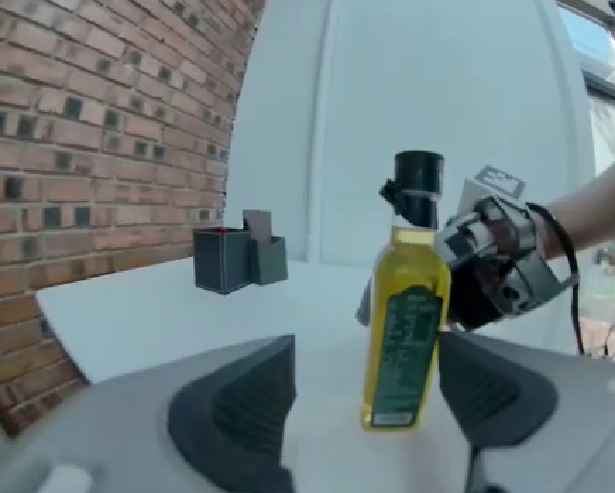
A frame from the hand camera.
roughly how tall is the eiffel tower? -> about 330 metres
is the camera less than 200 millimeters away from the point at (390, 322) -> yes
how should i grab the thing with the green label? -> grip it gently but firmly around the body and keep it upright, since it looks like glass and has liquid inside.
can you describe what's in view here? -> a bottle of yellow liquid is held up near a gripper's dark fingers, with another robotic gripper and part of someone's arm behind it. there's a white table with a dark open box on it. a brick wall is on the left and a plain pale wall is at the back.
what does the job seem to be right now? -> it looks like a bottle is being picked up or passed between two grippers.
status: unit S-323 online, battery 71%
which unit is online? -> the unit online is S-323.
